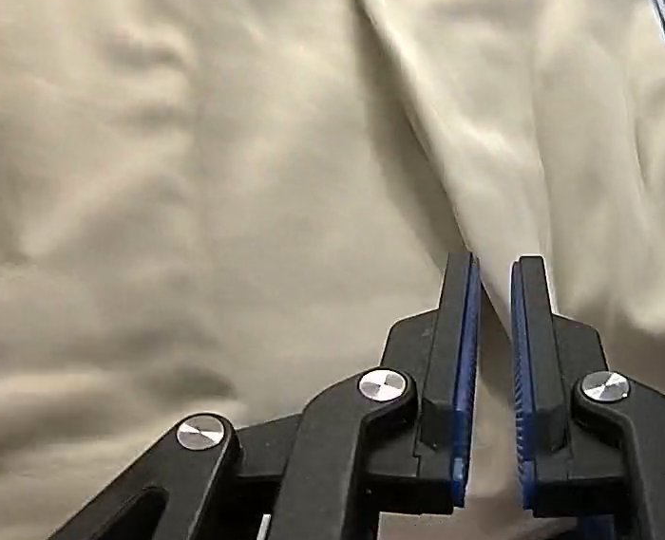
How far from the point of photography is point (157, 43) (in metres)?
0.200

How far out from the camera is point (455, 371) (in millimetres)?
85

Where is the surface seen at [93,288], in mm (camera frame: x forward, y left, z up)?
(169, 73, -9)

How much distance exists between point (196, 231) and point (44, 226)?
0.170 feet

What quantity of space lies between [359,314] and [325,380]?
0.029m

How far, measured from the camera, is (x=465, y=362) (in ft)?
0.292

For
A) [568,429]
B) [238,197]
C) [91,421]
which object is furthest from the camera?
[238,197]

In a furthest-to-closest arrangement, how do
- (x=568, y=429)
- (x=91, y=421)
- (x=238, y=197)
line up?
(x=238, y=197), (x=91, y=421), (x=568, y=429)

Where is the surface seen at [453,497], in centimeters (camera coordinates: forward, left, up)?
(7.3, -1.4, -3.1)

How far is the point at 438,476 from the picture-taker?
72 mm

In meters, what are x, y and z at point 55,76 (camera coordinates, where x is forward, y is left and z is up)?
(0.180, 0.099, 0.058)

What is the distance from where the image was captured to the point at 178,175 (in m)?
0.192

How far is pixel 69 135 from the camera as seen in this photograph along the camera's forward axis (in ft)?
0.583

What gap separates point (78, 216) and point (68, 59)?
57 mm

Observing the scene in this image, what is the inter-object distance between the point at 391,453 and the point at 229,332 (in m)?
0.120

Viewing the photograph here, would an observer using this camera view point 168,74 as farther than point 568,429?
Yes

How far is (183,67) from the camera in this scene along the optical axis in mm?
203

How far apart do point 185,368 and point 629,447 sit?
138mm

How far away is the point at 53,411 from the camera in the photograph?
0.153 meters

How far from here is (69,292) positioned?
166mm

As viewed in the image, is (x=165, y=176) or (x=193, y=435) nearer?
(x=193, y=435)

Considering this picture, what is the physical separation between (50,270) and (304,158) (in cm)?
10.8
